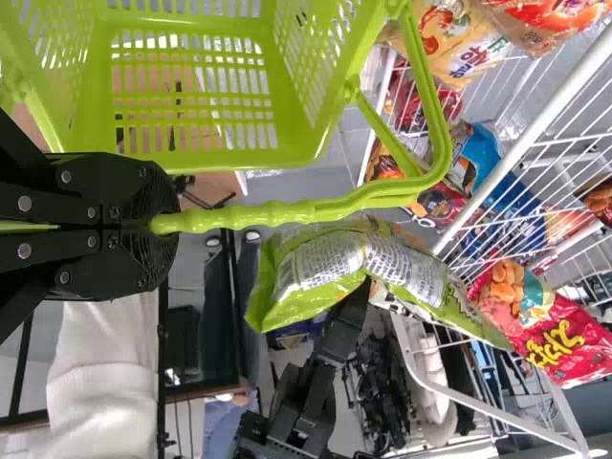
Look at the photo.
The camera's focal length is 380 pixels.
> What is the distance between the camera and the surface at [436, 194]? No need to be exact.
69 cm.
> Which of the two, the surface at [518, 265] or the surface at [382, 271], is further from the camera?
The surface at [518, 265].
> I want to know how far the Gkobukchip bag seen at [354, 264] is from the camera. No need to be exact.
29 cm.
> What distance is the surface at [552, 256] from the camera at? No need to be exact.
63 cm.
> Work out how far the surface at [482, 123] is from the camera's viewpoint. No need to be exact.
70 cm.
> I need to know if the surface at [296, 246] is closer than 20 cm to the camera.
Nope.
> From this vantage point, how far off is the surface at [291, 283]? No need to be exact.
29 cm.
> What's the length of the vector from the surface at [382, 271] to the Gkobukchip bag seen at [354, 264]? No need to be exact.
2 cm.
